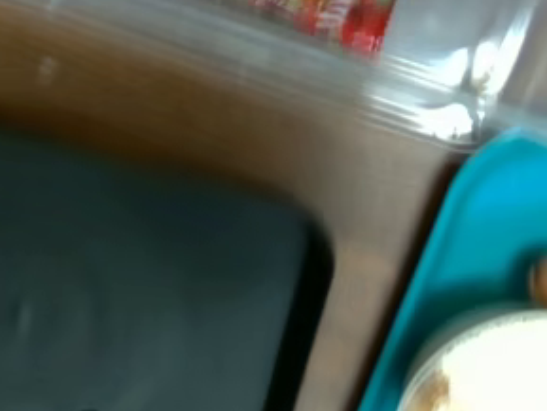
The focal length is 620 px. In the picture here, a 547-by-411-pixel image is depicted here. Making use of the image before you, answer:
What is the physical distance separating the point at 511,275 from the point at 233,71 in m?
0.156

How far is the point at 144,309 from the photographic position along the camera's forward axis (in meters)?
0.292

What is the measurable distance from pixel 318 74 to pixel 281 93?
0.018m

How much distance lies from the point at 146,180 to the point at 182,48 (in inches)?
2.38

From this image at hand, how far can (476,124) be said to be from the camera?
0.877ft

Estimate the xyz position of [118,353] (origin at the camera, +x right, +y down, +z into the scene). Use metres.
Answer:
(-0.075, 0.071, 0.297)

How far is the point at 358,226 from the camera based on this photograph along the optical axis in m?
0.281

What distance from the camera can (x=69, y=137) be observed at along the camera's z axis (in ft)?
0.920

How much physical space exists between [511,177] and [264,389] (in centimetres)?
15.2

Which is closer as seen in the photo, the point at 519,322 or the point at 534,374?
the point at 519,322

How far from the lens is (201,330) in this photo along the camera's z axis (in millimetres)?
292

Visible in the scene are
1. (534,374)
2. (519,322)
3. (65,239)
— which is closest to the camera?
(519,322)

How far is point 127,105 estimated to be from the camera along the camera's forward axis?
0.906 ft

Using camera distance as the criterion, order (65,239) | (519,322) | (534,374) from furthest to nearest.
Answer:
(65,239), (534,374), (519,322)

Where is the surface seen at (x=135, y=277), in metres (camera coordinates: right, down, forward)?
(-0.064, 0.034, 0.289)

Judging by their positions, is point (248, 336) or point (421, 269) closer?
point (421, 269)

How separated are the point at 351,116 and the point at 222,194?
6.7 cm

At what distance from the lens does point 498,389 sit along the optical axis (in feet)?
0.881

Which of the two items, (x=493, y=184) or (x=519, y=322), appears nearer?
(x=519, y=322)

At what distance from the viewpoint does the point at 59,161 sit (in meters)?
0.280

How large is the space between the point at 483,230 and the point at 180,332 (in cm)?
14.9

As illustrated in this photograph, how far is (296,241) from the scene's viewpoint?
0.281 meters

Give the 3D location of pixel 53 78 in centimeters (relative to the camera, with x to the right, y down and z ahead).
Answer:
(-9.6, -5.6, 27.5)
